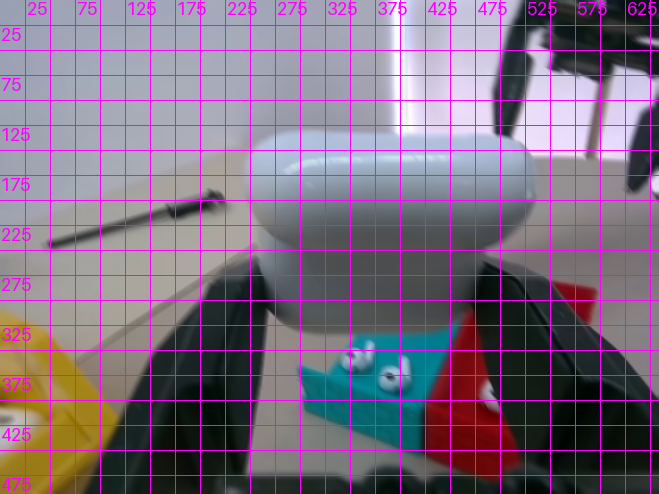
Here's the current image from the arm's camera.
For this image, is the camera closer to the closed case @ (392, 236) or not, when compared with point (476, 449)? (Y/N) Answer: Y
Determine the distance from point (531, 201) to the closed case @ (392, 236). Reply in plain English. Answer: approx 0.025 m
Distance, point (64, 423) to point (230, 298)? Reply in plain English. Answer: I'd say 0.182 m.
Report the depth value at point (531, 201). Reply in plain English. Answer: It's about 0.072 m away.
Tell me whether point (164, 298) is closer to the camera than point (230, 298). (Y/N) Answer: N
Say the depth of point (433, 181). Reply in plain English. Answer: That's 0.070 m.
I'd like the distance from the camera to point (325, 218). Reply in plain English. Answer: 0.071 m.
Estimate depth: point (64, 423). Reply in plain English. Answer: Roughly 0.199 m from the viewpoint.
